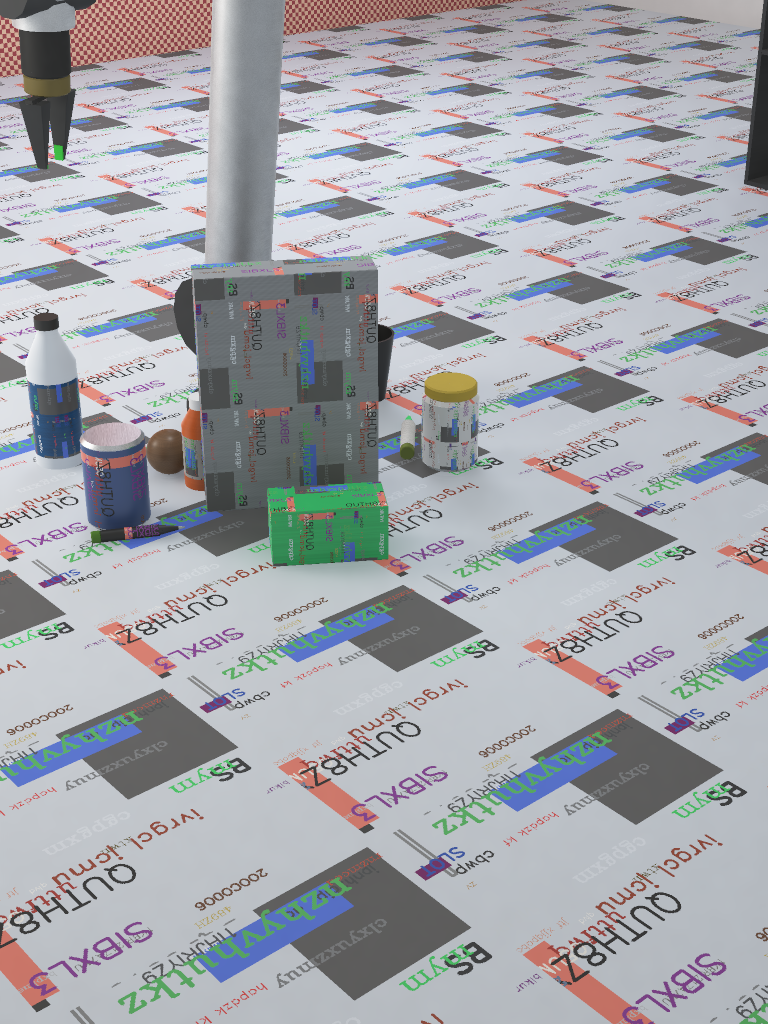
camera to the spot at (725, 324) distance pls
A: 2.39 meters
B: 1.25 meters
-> A
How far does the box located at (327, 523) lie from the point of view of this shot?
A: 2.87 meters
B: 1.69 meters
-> B
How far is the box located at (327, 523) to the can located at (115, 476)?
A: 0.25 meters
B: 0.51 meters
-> A
